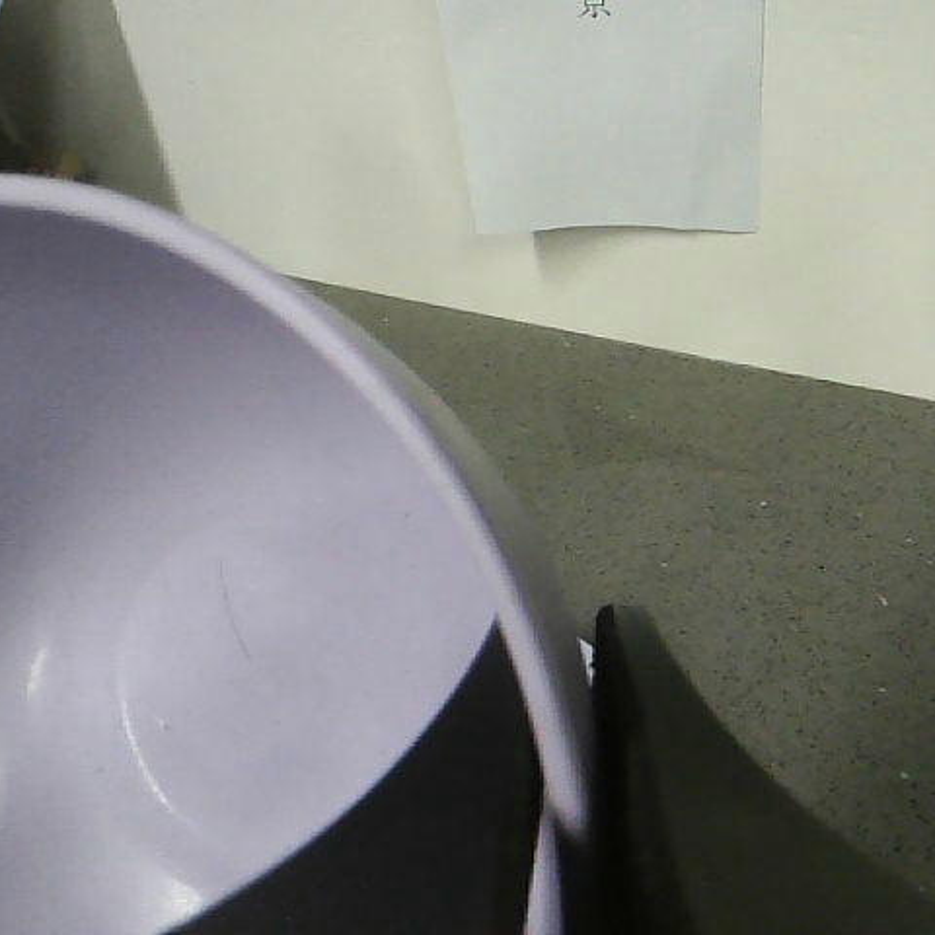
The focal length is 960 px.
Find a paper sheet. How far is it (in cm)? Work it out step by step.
Position in the image: (606, 110)
Endpoints: (456, 117), (760, 117)
Span in the image = 760 - 456 = 304 px
True span ≈ 20.4 cm
Depth = focal length * true span / span in the image = 960 * 20.4 / 304 = 64.4 cm
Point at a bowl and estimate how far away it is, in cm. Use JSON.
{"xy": [187, 641], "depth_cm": 15.4}
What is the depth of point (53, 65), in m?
0.95
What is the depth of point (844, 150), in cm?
61.0
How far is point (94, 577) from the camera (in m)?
0.15
